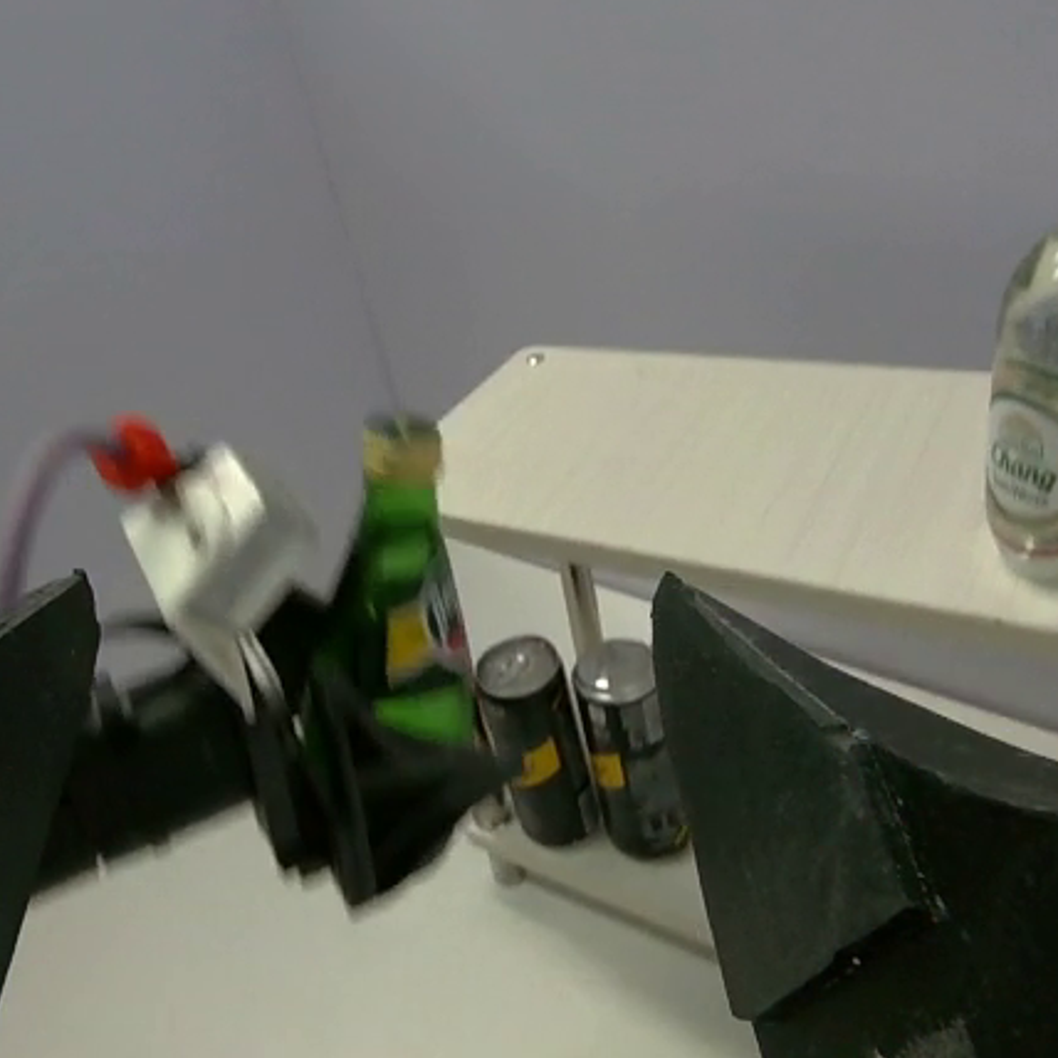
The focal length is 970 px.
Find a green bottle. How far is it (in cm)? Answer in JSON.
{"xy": [401, 648], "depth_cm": 34.6}
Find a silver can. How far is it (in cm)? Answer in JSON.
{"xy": [616, 685], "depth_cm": 57.1}
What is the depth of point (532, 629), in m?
0.96
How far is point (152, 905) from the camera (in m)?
0.78
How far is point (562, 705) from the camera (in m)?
0.60
